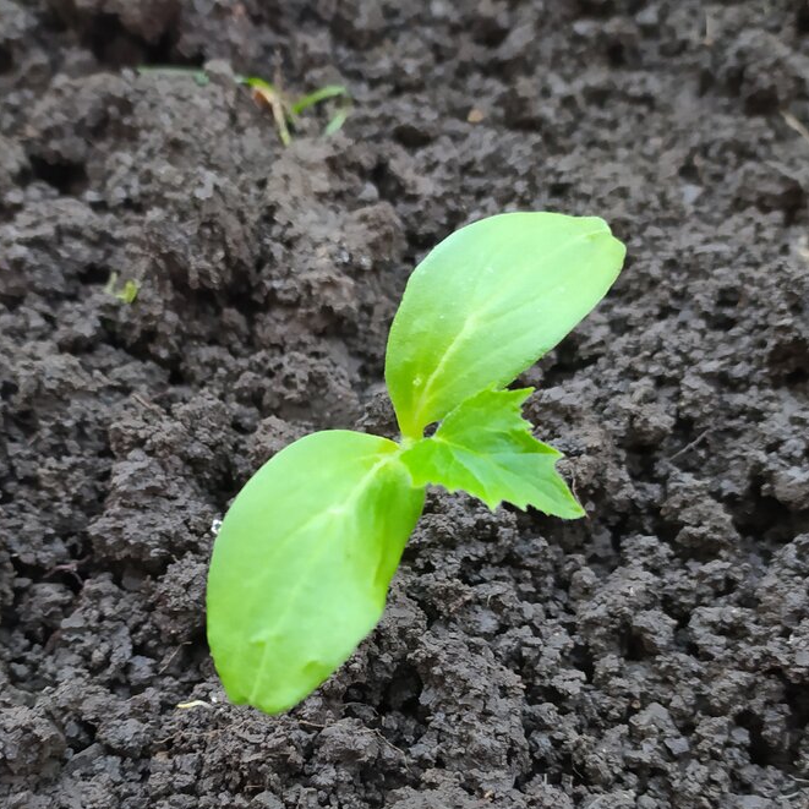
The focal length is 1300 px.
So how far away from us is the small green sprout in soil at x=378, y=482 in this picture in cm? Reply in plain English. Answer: The small green sprout in soil at x=378, y=482 sits about 17.4cm away.
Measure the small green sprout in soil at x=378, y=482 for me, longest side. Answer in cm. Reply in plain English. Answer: I'd put the small green sprout in soil at x=378, y=482 at 8.0cm.
